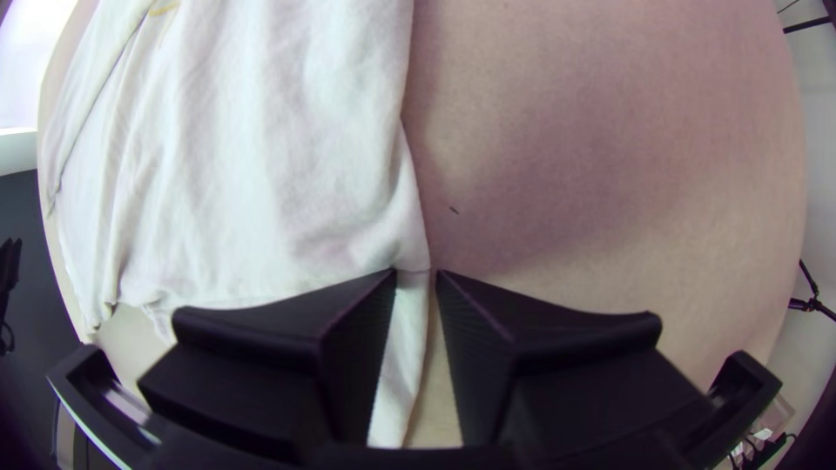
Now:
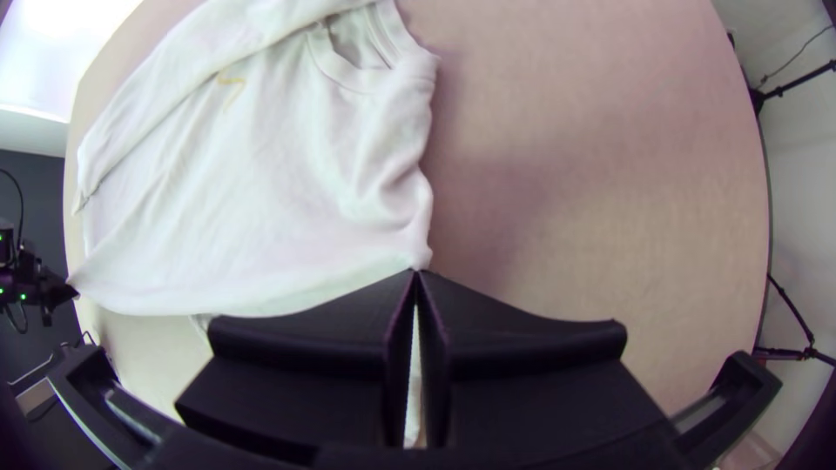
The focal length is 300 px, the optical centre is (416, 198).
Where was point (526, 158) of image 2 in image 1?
[563, 35]
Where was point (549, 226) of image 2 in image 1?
[606, 130]
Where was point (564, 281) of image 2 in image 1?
[629, 209]
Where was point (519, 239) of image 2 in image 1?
[568, 149]
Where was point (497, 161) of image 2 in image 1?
[524, 38]
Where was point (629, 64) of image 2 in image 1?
out of view
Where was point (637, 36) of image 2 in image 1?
out of view
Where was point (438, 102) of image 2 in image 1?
out of view
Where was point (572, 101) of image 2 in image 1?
out of view
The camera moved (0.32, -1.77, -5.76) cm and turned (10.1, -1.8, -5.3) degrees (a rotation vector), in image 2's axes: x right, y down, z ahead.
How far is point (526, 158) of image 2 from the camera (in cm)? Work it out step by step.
In image 1: (563, 35)
Lens distortion: too large to triangulate
Estimated depth ≈ 15.6 cm
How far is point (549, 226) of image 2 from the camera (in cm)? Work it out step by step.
In image 1: (606, 130)
Lens distortion: too large to triangulate
Estimated depth ≈ 15.2 cm
